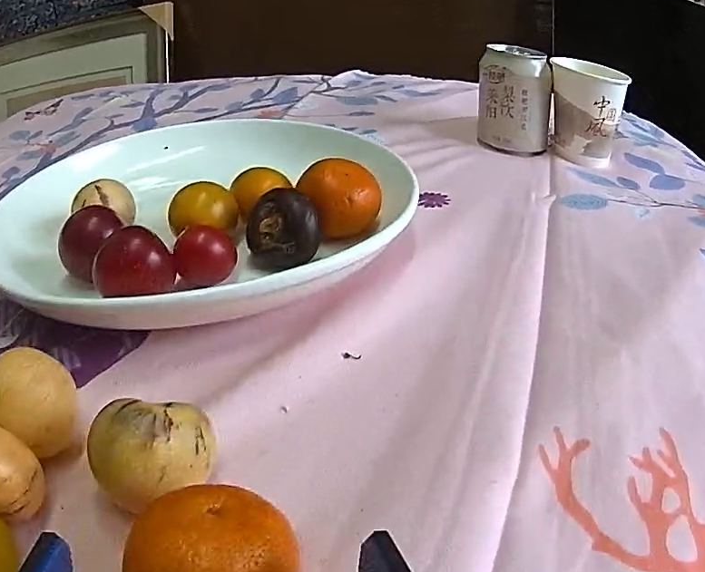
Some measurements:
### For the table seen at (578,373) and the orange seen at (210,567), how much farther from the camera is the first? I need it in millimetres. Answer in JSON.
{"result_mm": 111}

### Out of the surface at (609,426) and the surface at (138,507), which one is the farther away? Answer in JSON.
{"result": "surface at (609,426)"}

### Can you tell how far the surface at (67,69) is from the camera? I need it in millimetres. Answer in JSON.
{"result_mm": 1241}

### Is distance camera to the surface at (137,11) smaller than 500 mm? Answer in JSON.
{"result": false}

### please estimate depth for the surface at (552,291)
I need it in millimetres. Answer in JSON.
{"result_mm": 280}

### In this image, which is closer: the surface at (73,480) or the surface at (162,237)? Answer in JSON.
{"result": "surface at (73,480)"}

